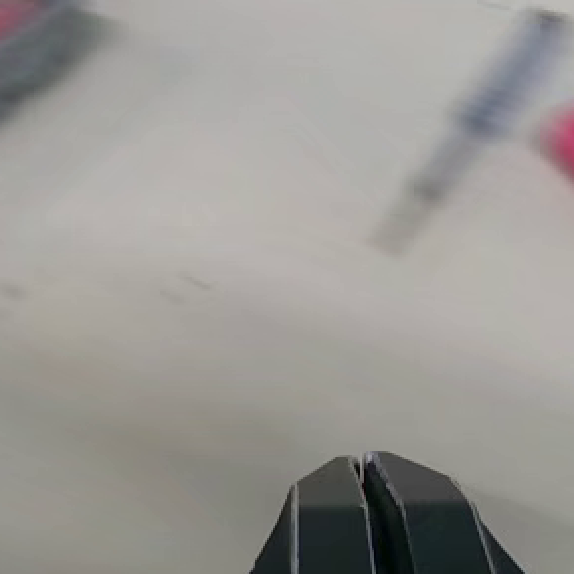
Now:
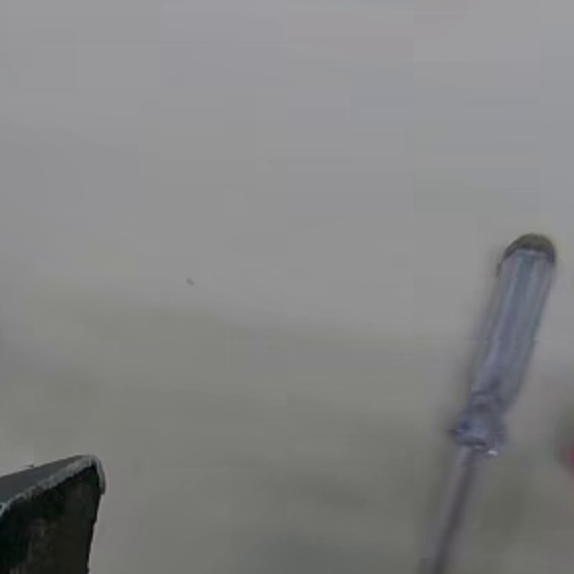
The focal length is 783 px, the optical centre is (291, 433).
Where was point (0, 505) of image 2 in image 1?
on the gripper
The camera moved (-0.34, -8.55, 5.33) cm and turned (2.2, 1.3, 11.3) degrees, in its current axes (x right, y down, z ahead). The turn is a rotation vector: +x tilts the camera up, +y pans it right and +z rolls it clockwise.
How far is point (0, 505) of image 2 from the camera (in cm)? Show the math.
Match in image 1: it moves with the camera, so can't triangulate
Estimated depth ~ 7.2 cm
